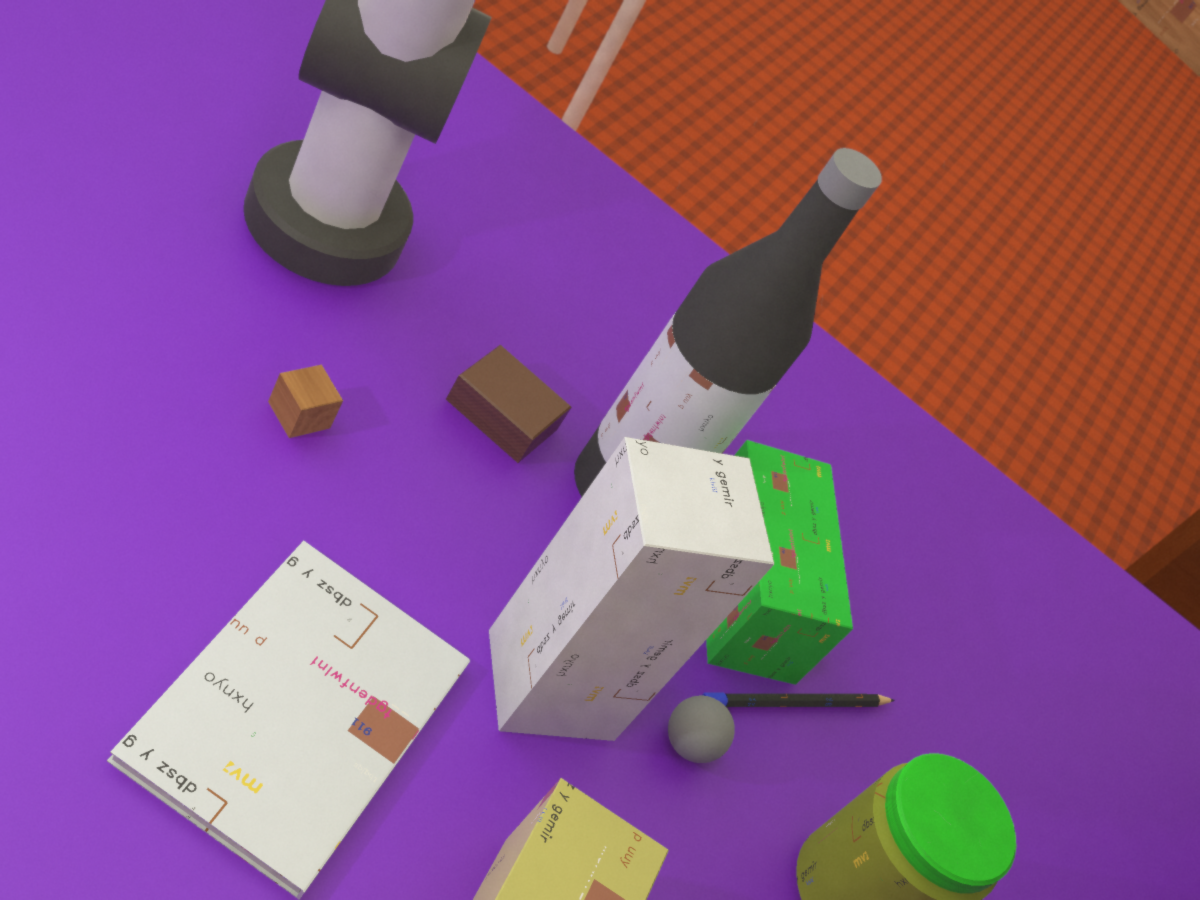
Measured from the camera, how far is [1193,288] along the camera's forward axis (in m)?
3.171

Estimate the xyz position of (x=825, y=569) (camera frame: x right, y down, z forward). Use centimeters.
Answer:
(14.2, 7.5, 95.5)

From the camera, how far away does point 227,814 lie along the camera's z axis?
76.1 cm

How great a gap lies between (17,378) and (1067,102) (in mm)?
3028

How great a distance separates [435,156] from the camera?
115.7 cm

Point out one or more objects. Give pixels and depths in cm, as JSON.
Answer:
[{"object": "ball", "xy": [701, 729], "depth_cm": 88.6}, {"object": "bottle", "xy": [735, 329], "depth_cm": 87.1}]

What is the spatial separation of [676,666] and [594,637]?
0.203ft

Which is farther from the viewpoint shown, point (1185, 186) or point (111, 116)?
point (1185, 186)

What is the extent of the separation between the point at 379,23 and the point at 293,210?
16.7 centimetres

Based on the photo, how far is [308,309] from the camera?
1.006 m

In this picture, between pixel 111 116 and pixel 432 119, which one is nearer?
pixel 432 119

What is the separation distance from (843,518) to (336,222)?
1.369 feet

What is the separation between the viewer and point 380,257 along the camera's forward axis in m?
1.021

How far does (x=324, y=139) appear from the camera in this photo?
97.0 centimetres

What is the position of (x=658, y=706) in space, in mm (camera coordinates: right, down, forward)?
(36, 157, 928)

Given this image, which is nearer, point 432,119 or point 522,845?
point 522,845

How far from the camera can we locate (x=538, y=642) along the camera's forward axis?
32.88 inches

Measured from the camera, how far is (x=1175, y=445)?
278.3 centimetres
